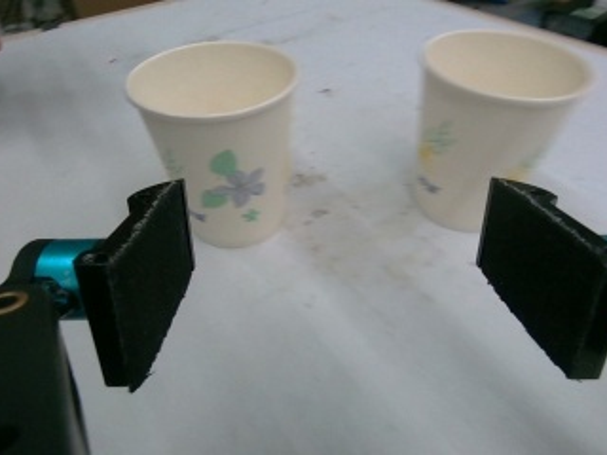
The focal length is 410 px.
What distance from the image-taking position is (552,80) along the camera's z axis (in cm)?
18.8

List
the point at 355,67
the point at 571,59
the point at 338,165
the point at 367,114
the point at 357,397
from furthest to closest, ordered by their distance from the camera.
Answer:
the point at 355,67 → the point at 367,114 → the point at 338,165 → the point at 571,59 → the point at 357,397

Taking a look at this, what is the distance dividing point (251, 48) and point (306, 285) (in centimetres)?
11.5

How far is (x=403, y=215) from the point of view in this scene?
22.7 centimetres

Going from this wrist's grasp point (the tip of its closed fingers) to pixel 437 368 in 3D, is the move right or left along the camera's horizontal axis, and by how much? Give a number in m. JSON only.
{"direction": "right", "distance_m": 0.044}

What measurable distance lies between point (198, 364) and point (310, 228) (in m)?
0.090

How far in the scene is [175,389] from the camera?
15.8cm

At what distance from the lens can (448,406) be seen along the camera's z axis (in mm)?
152

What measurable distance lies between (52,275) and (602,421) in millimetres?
180

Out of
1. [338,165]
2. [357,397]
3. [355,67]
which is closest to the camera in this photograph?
[357,397]

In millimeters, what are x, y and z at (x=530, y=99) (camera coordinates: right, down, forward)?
(85, -48, 153)

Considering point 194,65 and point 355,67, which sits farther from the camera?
point 355,67

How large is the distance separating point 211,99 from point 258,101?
0.024 meters

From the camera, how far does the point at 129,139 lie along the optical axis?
28.6 cm

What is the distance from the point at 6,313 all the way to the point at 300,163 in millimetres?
209

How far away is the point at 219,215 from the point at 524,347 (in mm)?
143

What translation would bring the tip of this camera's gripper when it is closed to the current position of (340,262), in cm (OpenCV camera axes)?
(0.9, 1.1, 9.0)

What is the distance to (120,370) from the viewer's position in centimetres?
7.3

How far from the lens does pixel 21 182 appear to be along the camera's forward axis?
25.4cm

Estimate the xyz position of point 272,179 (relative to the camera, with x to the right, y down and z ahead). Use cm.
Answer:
(-1.4, -2.2, 18.9)

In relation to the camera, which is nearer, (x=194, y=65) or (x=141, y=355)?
(x=141, y=355)

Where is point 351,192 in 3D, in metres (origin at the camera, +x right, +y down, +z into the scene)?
(0.028, -0.021, 0.240)

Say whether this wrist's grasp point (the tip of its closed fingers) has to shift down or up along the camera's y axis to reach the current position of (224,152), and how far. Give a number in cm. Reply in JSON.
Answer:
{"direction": "up", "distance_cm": 3.7}

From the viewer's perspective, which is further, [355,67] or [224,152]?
[355,67]

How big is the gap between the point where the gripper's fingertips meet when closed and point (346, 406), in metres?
0.073

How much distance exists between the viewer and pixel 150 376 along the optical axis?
162 mm

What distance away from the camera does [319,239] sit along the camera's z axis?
21.4cm
